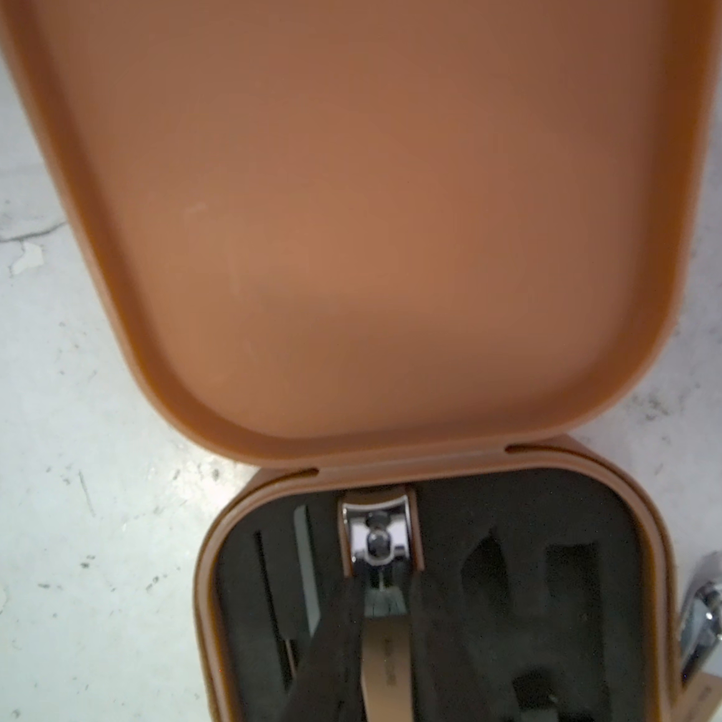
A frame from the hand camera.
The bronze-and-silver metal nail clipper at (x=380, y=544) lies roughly 0.019m from the fingertips.
